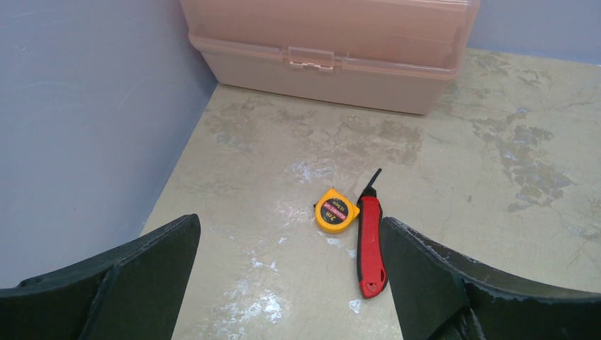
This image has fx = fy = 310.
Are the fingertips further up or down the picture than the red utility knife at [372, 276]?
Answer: up
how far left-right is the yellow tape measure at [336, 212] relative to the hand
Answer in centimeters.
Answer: 5.4 to the right
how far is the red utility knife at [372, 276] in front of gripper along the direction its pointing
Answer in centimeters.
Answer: 8.4
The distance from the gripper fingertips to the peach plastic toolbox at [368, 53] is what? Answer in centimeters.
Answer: 36.0
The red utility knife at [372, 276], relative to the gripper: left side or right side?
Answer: right
